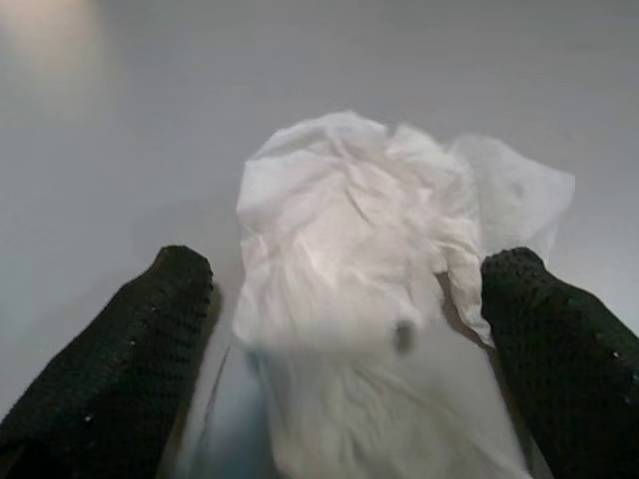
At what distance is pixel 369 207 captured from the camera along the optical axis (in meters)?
0.096

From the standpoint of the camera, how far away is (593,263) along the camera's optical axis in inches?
4.34

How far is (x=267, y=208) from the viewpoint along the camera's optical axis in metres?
0.096

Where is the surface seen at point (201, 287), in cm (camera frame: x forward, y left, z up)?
(8.5, 2.5, -1.2)

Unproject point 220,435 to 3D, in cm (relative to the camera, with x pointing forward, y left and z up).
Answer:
(8.2, 2.0, -4.1)

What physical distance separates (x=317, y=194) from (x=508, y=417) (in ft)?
0.211

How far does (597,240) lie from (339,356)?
85 mm

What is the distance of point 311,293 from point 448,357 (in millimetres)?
35

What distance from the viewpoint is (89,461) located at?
0.057m

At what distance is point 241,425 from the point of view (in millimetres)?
82

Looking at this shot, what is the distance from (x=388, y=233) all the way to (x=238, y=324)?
0.039 m

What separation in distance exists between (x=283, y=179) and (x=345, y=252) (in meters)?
0.026

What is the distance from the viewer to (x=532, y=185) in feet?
0.374

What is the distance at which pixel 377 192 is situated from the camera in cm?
10.0

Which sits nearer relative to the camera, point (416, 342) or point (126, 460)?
point (126, 460)

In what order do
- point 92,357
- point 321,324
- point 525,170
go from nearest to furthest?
1. point 92,357
2. point 321,324
3. point 525,170

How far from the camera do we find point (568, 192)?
0.381 feet

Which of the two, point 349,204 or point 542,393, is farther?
point 349,204

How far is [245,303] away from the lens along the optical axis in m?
0.090

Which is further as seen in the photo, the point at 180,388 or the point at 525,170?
the point at 525,170

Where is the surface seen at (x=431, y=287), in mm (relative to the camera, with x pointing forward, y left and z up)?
(94, -26, -13)

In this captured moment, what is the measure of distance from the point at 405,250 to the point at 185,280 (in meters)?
0.048

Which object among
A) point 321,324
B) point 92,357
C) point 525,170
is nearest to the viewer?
point 92,357
